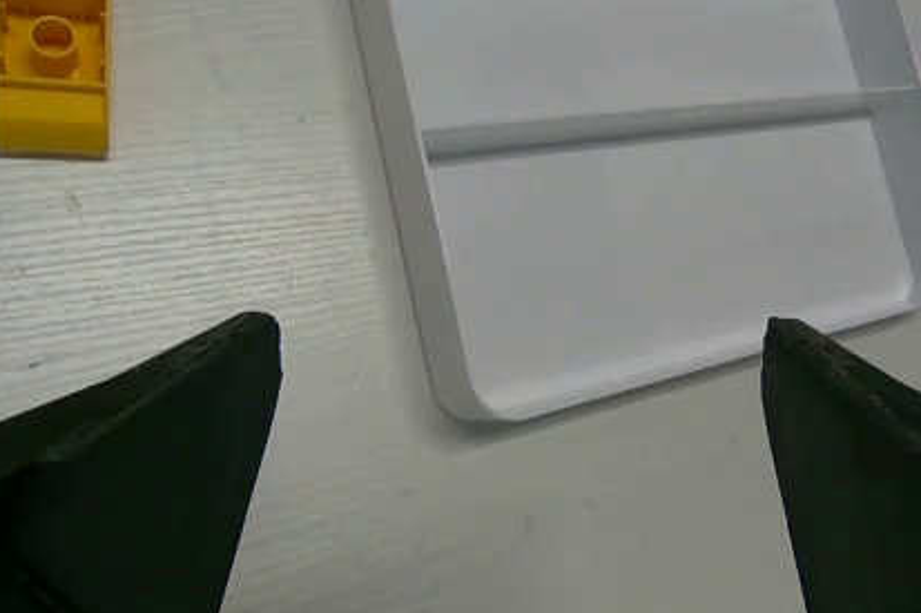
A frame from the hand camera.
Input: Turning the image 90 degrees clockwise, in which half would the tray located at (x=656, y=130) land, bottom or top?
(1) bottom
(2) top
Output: 1
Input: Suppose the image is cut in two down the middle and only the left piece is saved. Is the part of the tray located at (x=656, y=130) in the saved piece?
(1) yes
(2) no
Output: 2
